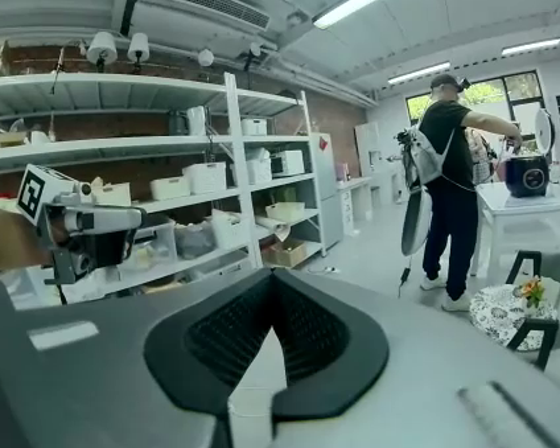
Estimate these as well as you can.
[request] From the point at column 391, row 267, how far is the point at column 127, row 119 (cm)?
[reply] 287.4
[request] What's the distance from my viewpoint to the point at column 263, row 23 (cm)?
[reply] 131.3
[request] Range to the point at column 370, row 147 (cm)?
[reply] 410.1
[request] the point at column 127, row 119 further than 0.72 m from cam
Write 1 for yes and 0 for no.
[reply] 1
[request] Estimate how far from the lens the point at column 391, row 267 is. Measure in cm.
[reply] 192.2
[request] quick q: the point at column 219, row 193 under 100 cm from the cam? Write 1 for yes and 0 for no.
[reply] 0
